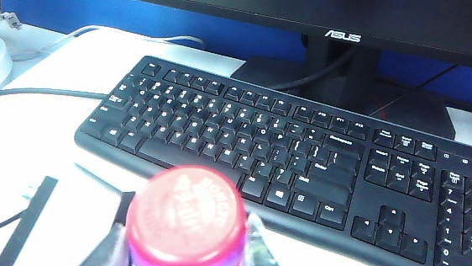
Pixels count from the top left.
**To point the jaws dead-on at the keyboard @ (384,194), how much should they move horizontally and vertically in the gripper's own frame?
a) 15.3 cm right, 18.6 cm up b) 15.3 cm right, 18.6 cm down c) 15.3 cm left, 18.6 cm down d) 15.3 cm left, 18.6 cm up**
b

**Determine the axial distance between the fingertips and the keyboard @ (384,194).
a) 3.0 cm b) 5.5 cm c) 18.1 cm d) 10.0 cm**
c

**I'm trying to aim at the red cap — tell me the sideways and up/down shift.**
0.1 cm right, 0.5 cm up

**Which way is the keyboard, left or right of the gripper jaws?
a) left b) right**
b

